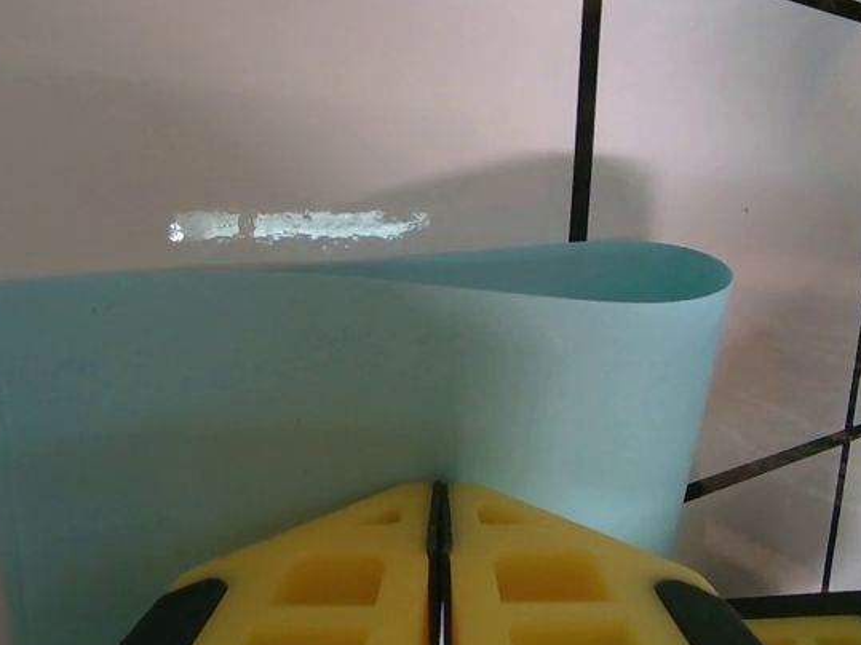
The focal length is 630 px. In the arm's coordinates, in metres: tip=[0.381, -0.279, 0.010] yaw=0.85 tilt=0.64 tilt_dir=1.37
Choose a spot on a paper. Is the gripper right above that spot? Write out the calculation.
Paper: pixel (323, 374)
Spot straight below the gripper: (433, 505)
Error right in the picture ≈ -0.017 m
Error up in the picture ≈ 0.024 m
Picture right, in the arm's axes = (cos(yaw), sin(yaw)) = (cos(0.85), sin(0.85)) = (0.660, 0.751)
Picture up, in the arm's axes = (-sin(yaw), cos(yaw)) = (-0.751, 0.660)
Move = error right × picture right + error up × picture up = -0.017 × (0.660, 0.751) + 0.024 × (-0.751, 0.660) = (-0.029, 0.003) m
Goal = tip + move = (0.381, -0.279) + (-0.029, 0.003) = (0.352, -0.276) m
Length of the move = √((-0.029)² + 0.003²) = 0.029 m
Lined up (within 0.02 m)? 0.029 ≥ 0.02, so no
